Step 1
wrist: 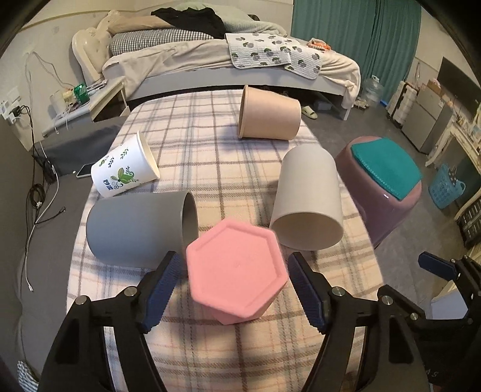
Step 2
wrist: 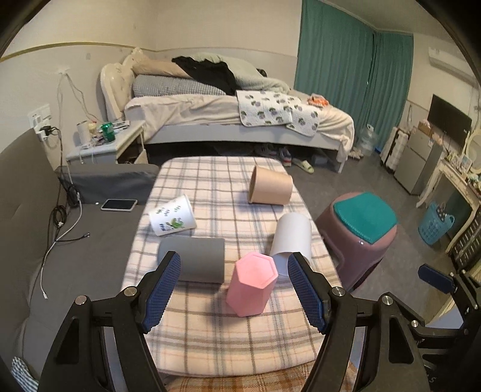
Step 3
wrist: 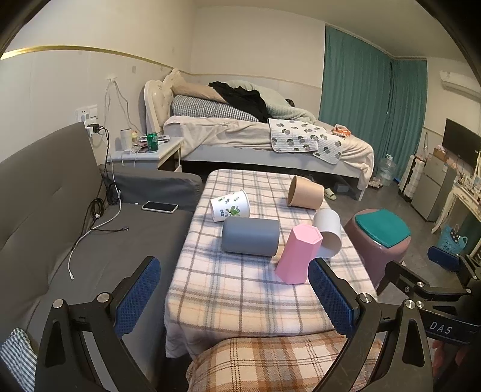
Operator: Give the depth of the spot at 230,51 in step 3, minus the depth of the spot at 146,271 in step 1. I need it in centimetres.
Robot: 195.5 cm.
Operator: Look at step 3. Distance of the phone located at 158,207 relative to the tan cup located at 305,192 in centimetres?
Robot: 63.4 cm.
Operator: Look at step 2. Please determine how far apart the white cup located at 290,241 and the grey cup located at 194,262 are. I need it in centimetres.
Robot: 15.0 cm.
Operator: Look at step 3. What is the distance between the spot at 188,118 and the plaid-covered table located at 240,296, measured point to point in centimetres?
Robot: 153.1 cm.
